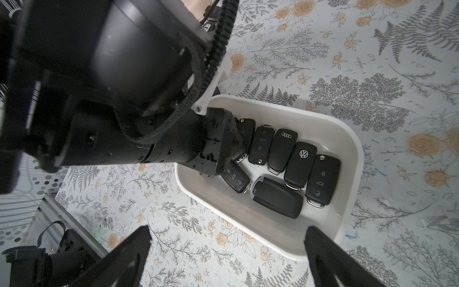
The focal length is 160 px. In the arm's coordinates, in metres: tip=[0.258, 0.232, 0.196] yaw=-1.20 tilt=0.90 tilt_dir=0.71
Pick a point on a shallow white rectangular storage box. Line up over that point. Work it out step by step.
Shallow white rectangular storage box: at (281, 231)
Spot straight below the gripper: (273, 220)
Error right in the picture ≈ 0.011 m
Error up in the picture ≈ -0.013 m
Picture right, in the arm's axes = (cos(yaw), sin(yaw)) = (cos(-1.20), sin(-1.20)) = (0.362, -0.932)
Picture up, in the arm's axes = (-sin(yaw), cos(yaw)) = (0.932, 0.362)
Move = error right × picture right + error up × picture up = 0.011 × (0.362, -0.932) + (-0.013) × (0.932, 0.362) = (-0.008, -0.015) m
Goal = tip + move = (0.258, 0.232) + (-0.008, -0.015) = (0.250, 0.217) m
Distance to move = √((-0.008)² + (-0.015)²) = 0.017 m
Lined up before the move (within 0.02 m)? 0.017 < 0.02, so yes
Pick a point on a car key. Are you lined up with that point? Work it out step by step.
Car key: at (322, 180)
Spot straight below the gripper: (273, 220)
Error right in the picture ≈ 0.074 m
Error up in the picture ≈ 0.050 m
Picture right, in the arm's axes = (cos(yaw), sin(yaw)) = (cos(-1.20), sin(-1.20)) = (0.362, -0.932)
Picture up, in the arm's axes = (-sin(yaw), cos(yaw)) = (0.932, 0.362)
Move = error right × picture right + error up × picture up = 0.074 × (0.362, -0.932) + 0.050 × (0.932, 0.362) = (0.073, -0.051) m
Goal = tip + move = (0.258, 0.232) + (0.073, -0.051) = (0.331, 0.181) m
Distance to move = √(0.073² + (-0.051)²) = 0.089 m
Lined up (within 0.02 m)? 0.089 ≥ 0.02, so no
